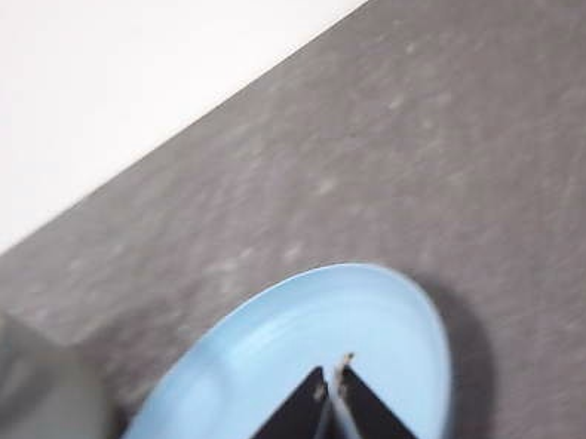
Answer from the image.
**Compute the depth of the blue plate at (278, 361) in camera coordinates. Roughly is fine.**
Around 36 centimeters

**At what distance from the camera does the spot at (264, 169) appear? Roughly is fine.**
Around 58 centimeters

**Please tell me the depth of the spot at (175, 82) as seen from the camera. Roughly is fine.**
Around 83 centimeters

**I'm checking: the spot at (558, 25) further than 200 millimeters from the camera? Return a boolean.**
True

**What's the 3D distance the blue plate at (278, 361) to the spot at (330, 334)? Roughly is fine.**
Around 4 centimeters

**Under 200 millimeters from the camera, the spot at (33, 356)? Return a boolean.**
False

